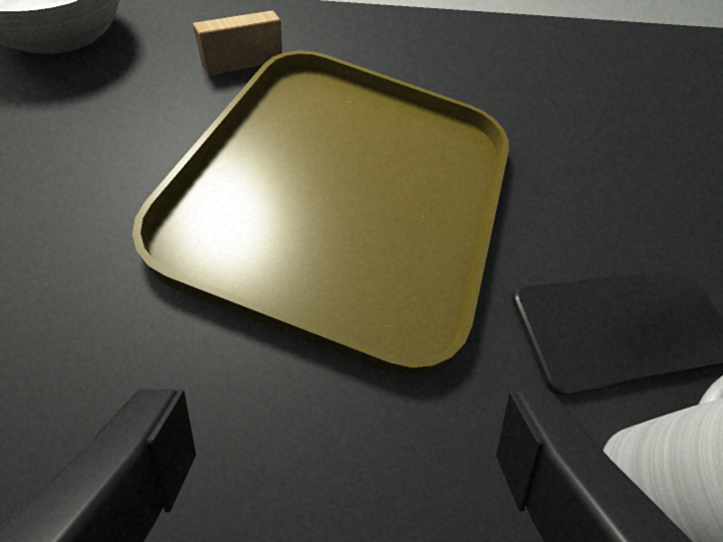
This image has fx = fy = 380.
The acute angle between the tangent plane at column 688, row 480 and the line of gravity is 3 deg.
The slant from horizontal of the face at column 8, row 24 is 77 deg.
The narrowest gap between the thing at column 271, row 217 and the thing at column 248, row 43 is 0.013 meters.
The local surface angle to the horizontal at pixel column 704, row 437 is 88 deg.
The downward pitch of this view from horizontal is 59 deg.
